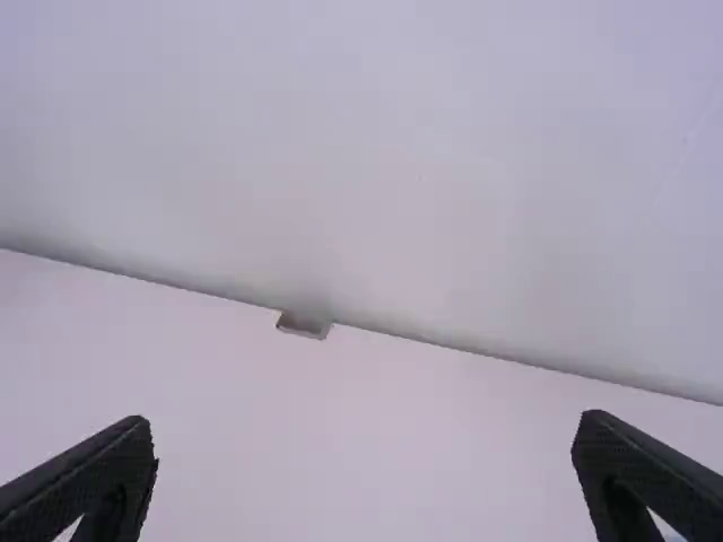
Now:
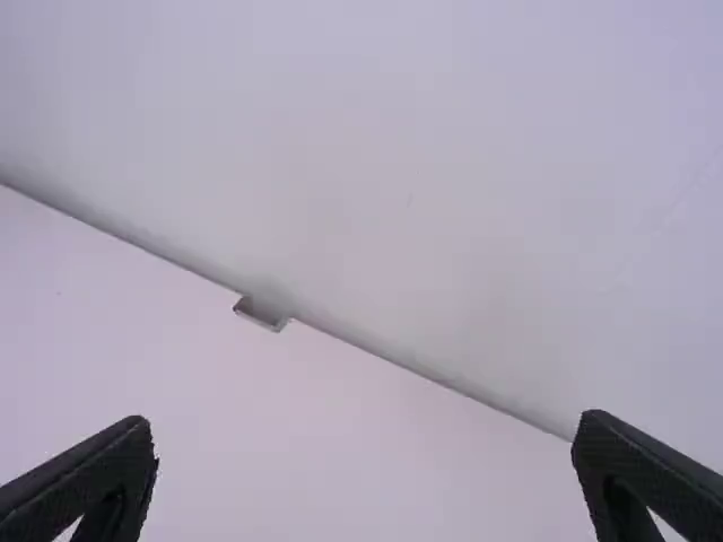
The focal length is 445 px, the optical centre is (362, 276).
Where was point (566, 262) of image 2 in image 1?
[596, 205]
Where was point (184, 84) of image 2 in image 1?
[180, 123]
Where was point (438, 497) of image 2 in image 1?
[515, 471]
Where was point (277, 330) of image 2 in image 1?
[321, 337]
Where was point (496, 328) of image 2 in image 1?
[539, 289]
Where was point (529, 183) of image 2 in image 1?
[536, 133]
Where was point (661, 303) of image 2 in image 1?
[711, 224]
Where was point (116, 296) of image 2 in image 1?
[165, 337]
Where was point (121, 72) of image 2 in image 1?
[122, 127]
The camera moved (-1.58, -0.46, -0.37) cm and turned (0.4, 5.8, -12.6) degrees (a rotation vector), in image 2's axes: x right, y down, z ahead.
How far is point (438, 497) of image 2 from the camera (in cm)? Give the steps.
Match in image 1: (515, 471)
Lens distortion: small
Without the rotation = (515, 471) rotated by (-0.4, -5.8, 12.6) degrees = (422, 493)
Shift in x = 422 - 438 = -16 px
Pixels from centre = 422 - 362 = 60 px
Depth = (focal length * move right - pixels from centre * move ahead) / shift = (445 * (-1.58) - 60 * (-0.37)) / (-16) = (-703.1 - (-22.2)) / (-16) = -680.9 / (-16) = 42.6 cm
